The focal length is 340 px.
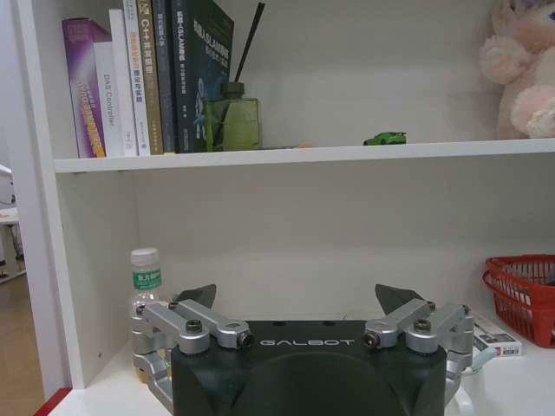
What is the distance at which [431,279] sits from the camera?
72.6 centimetres

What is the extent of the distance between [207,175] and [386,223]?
0.383 m

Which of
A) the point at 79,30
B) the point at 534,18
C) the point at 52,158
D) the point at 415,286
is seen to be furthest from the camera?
the point at 415,286

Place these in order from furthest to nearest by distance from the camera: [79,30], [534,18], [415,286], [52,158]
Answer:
[415,286] > [534,18] > [79,30] > [52,158]

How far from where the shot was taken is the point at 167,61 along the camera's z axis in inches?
19.44

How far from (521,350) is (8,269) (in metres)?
4.283

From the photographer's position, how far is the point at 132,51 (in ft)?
1.621

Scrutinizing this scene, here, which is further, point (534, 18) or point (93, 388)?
point (534, 18)

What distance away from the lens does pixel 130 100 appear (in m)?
0.504

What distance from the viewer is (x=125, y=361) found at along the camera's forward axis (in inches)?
23.12

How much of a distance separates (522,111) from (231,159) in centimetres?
44.2

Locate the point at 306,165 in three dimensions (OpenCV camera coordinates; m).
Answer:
(0.056, -0.098, 0.697)

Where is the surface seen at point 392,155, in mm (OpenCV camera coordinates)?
(150, -76, 452)

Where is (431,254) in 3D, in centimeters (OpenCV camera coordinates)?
(32.1, 8.7, 71.8)

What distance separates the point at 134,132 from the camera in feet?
1.677

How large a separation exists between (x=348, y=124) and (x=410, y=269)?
0.331 meters

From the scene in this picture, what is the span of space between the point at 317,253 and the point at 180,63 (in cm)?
44.2

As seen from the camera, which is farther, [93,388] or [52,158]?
[93,388]

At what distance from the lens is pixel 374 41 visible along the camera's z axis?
659mm

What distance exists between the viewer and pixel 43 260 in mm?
744

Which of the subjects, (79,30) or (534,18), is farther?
(534,18)

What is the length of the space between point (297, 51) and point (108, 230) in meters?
0.489

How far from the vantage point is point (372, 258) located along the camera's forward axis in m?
0.722
